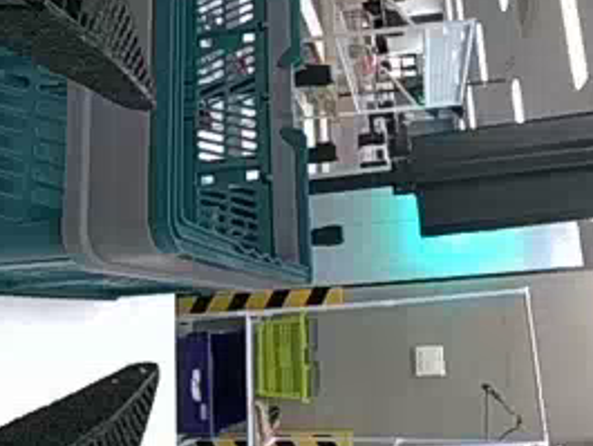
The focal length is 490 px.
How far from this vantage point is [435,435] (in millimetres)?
1984

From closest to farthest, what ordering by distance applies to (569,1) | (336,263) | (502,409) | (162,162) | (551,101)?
1. (162,162)
2. (502,409)
3. (336,263)
4. (569,1)
5. (551,101)

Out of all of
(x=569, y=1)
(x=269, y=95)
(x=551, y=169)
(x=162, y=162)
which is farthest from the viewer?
(x=569, y=1)

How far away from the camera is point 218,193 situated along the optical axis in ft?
1.89

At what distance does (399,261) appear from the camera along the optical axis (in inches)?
85.81

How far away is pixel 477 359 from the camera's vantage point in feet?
6.53

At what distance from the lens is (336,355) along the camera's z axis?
7.111 feet

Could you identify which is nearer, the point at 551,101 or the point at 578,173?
the point at 578,173

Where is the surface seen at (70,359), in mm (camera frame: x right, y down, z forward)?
(-250, 153, 569)

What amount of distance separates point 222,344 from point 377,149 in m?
7.56

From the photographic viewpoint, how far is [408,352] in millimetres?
2073

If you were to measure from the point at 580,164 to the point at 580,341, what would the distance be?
94.7 centimetres

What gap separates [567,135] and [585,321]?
94.4cm

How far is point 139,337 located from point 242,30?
1.393 feet

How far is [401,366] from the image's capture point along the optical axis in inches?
81.54

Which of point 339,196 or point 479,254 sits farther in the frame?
point 339,196

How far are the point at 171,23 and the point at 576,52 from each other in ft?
14.62

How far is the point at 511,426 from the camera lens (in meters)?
1.91

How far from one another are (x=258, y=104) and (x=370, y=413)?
1.83 meters

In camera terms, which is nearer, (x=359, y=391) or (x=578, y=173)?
(x=578, y=173)

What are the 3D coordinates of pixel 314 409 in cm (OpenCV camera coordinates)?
(8.4, 83.3, 216.1)

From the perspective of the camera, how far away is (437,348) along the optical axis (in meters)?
2.03

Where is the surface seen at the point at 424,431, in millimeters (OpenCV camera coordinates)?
(544, 889, 2002)
